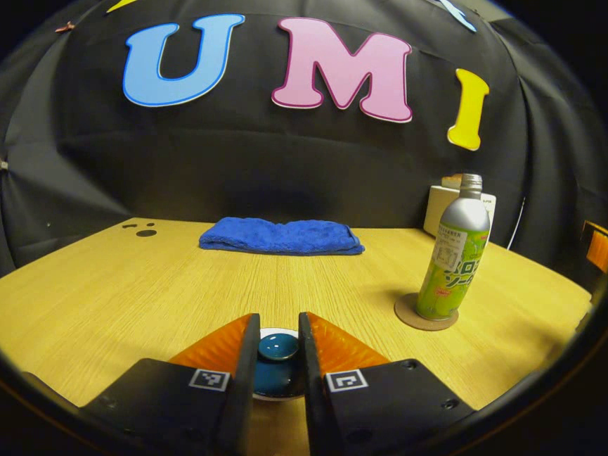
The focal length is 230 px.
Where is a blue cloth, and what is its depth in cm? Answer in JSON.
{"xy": [244, 235], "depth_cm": 49.7}
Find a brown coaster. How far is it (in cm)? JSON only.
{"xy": [404, 307], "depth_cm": 24.2}
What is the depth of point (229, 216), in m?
0.624
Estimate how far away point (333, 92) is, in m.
0.489
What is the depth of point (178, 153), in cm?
53.4
